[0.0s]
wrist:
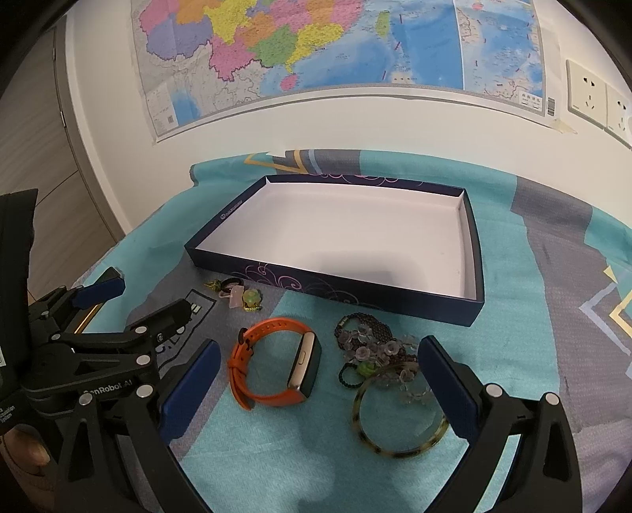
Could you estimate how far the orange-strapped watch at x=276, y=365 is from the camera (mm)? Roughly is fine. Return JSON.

{"estimate_mm": 168}

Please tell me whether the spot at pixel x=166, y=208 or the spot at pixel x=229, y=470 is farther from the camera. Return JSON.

{"estimate": "spot at pixel x=166, y=208"}

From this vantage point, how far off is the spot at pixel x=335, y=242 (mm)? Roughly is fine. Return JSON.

{"estimate_mm": 255}

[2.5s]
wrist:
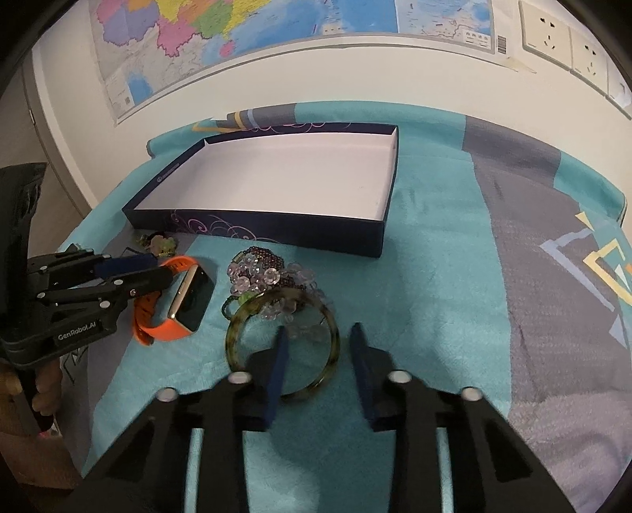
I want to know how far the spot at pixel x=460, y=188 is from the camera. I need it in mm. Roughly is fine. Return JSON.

{"estimate_mm": 195}

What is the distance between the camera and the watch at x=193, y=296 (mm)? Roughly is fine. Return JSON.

{"estimate_mm": 141}

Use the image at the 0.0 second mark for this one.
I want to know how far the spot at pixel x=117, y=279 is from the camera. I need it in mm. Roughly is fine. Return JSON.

{"estimate_mm": 170}

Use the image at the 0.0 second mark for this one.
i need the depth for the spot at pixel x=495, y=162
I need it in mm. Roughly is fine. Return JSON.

{"estimate_mm": 262}

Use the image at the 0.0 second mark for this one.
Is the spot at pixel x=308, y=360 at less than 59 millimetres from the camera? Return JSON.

{"estimate": false}

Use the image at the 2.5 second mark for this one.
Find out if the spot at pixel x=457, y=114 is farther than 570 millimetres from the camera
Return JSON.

{"estimate": false}

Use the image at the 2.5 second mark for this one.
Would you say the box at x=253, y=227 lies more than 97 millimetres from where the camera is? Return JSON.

{"estimate": true}

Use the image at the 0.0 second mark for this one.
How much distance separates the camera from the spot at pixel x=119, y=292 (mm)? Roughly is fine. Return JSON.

{"estimate_mm": 174}

